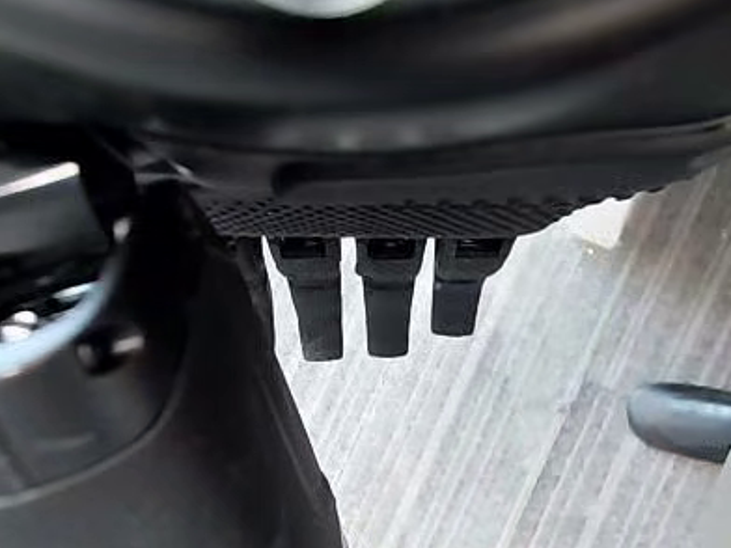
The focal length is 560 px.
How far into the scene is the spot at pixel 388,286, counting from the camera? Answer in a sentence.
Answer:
From the viewpoint of this photo, the spot at pixel 388,286 is 0.160 m away.
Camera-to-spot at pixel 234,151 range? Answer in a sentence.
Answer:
The scene depth at the spot at pixel 234,151 is 0.065 m.
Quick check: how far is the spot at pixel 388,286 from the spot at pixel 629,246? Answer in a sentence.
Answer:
distance from the spot at pixel 388,286 to the spot at pixel 629,246 is roughly 0.442 m
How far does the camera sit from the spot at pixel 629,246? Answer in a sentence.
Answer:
The picture puts the spot at pixel 629,246 at a depth of 0.528 m.
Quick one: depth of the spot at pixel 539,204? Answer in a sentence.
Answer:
From the lens, the spot at pixel 539,204 is about 0.085 m away.
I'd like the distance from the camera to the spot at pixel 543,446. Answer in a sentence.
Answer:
The spot at pixel 543,446 is at a depth of 0.530 m.
